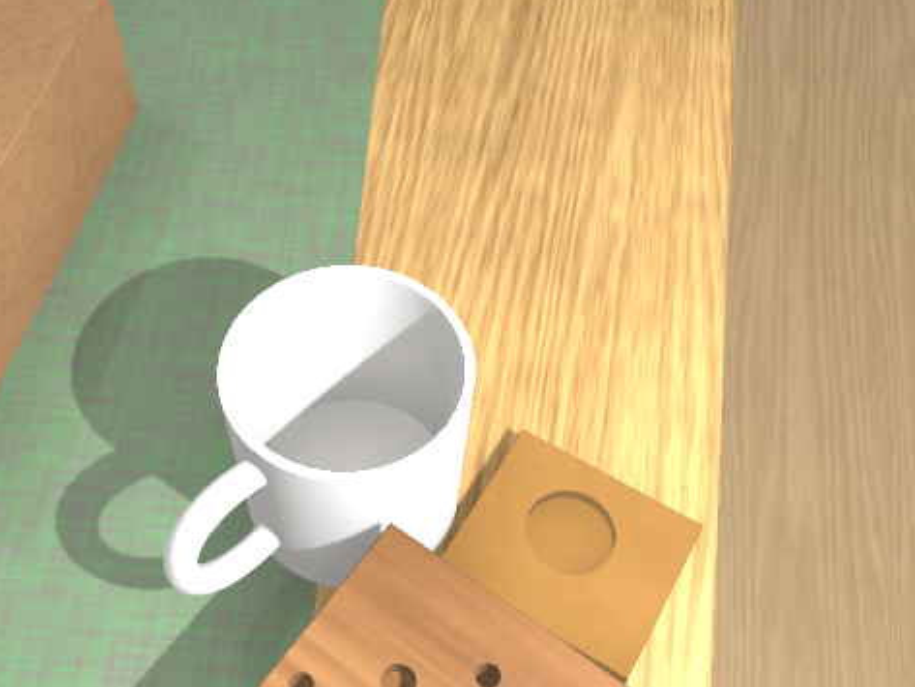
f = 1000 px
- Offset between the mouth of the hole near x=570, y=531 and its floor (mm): 6
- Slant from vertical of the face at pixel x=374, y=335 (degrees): 0
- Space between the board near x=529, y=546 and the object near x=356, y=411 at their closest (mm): 4
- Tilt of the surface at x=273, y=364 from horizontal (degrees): 90
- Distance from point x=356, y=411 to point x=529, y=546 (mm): 85
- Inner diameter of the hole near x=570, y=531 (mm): 32
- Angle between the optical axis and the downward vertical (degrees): 35
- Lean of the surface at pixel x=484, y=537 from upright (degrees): 90
